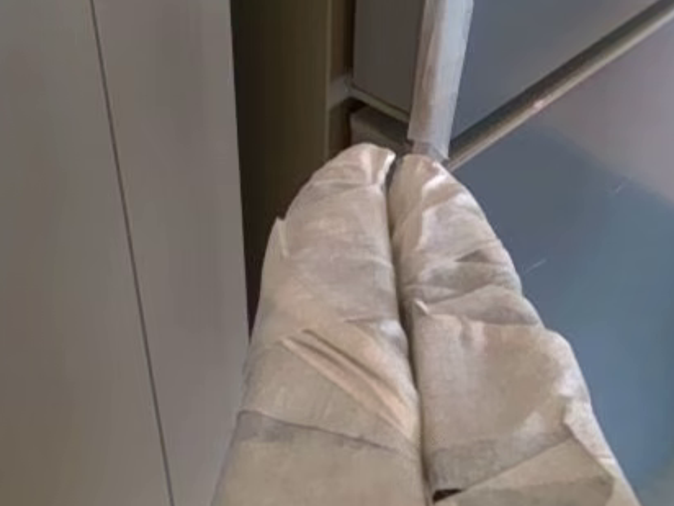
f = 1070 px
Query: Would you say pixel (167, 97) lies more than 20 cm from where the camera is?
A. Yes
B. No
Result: A.
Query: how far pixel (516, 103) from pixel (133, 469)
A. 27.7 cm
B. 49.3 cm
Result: A.
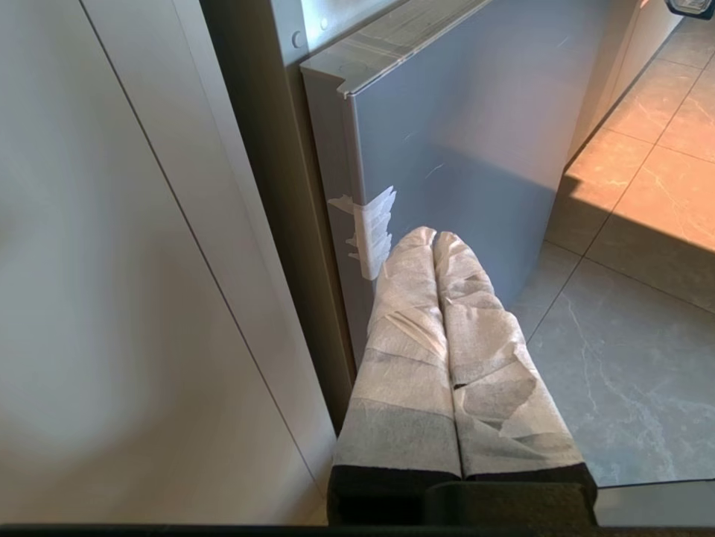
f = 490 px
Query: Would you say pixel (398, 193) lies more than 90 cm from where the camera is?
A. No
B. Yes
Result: A.
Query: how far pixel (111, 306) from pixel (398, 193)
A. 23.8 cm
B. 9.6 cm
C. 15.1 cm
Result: A.
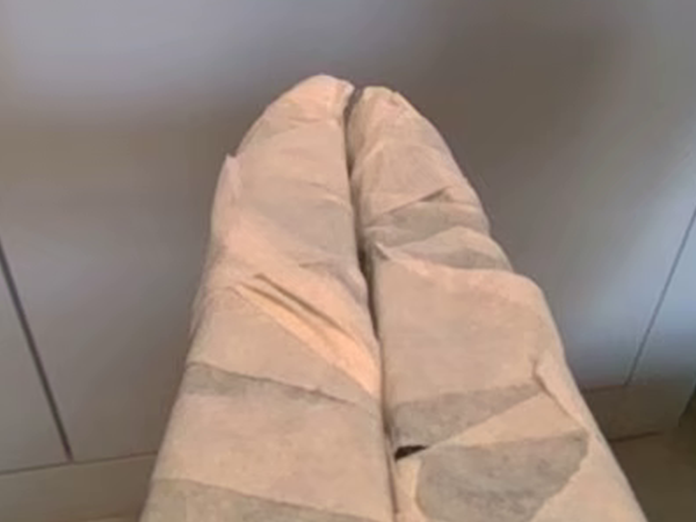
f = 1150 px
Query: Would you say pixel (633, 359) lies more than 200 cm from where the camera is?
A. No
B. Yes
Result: A.
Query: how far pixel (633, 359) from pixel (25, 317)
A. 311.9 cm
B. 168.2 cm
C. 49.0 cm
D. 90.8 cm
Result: C.
